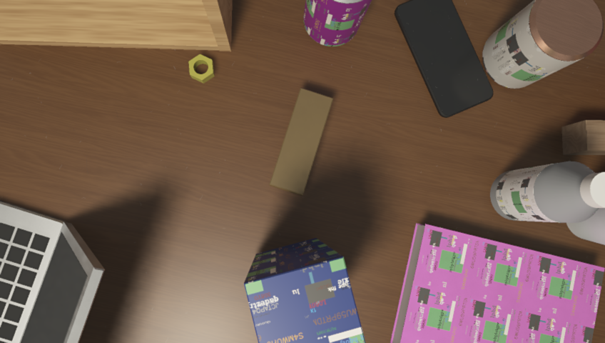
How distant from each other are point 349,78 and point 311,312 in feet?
1.02

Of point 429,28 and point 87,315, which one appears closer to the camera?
point 87,315

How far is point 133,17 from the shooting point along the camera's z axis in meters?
0.52

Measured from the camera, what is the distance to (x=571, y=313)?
0.50 metres

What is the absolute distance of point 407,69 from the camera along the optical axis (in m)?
0.55

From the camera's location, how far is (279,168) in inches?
19.53

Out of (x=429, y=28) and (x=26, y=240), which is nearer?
(x=26, y=240)

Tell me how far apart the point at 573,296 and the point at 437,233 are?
0.16 meters

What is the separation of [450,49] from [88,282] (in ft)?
1.46

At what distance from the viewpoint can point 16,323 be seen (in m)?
0.48

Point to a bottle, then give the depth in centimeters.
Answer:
[549, 193], 42.8 centimeters

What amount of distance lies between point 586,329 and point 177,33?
1.800ft

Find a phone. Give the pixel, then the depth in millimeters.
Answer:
(444, 55), 541 millimeters

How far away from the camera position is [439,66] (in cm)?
53.9

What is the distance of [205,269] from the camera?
0.51m

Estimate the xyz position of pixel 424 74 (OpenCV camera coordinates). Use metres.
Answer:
(0.140, -0.112, 0.538)

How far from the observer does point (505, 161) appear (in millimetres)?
543

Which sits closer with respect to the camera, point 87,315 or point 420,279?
point 87,315

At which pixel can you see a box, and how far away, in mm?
(302, 296), 310 mm

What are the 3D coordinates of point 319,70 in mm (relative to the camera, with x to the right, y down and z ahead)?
(19, -117, 539)

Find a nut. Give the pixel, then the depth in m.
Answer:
(196, 63), 0.522 m
